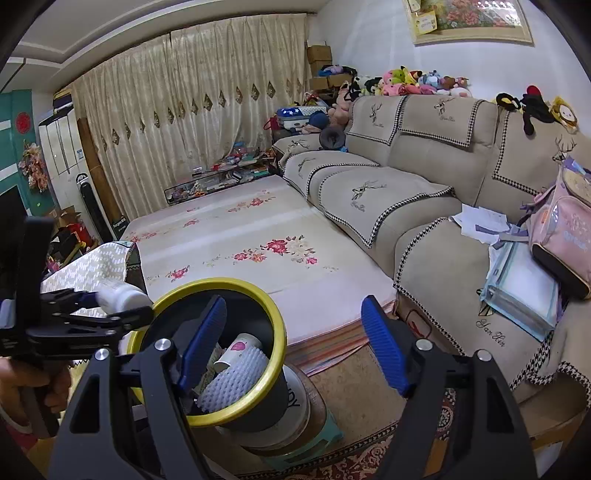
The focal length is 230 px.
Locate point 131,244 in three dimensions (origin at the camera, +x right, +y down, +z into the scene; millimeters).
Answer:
(-385, 7, 444)

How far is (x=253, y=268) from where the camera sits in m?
1.121

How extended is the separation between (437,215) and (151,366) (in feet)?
3.266

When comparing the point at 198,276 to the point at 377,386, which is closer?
the point at 377,386

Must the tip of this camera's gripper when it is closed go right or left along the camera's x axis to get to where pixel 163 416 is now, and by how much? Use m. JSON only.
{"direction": "left", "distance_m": 0.038}

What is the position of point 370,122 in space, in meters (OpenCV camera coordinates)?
(0.620, -0.955, 1.570)

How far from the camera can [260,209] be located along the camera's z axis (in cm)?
172.0

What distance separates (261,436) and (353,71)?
2.688 metres

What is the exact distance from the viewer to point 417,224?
78.5 centimetres

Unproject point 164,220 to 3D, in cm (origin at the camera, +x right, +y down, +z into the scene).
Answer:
(-122.8, -20.7, 193.1)

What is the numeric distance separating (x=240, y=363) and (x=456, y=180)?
4.018 ft

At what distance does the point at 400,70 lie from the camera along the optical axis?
4.085 feet

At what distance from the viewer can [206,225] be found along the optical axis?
1.641m

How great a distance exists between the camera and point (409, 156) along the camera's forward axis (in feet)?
4.056

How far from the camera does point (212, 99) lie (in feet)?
7.079

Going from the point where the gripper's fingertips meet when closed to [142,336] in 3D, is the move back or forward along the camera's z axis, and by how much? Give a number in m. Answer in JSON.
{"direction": "forward", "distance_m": 0.133}

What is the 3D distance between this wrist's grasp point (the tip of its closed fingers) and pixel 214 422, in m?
0.164

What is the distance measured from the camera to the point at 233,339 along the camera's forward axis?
390 millimetres

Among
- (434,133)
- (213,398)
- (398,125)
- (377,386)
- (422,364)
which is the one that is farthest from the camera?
(398,125)

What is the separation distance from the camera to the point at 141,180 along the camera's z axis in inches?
88.83

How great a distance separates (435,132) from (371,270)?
90.0 centimetres

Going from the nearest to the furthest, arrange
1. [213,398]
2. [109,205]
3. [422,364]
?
1. [422,364]
2. [213,398]
3. [109,205]

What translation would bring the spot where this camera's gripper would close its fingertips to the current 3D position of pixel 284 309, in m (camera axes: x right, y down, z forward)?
(-0.033, 0.230, 0.738)

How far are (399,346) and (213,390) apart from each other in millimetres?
285

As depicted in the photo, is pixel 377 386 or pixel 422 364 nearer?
pixel 422 364

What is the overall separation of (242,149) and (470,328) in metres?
2.725

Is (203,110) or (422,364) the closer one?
(422,364)
